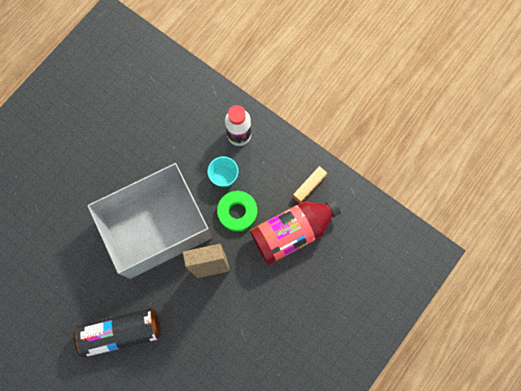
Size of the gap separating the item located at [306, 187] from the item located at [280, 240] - 0.7 cm
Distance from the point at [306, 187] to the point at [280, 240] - 12.1 cm
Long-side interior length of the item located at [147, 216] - 15.8 cm
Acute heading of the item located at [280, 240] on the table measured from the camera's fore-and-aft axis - 63 deg
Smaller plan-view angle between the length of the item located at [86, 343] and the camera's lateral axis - 13 deg
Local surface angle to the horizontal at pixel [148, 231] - 0 deg
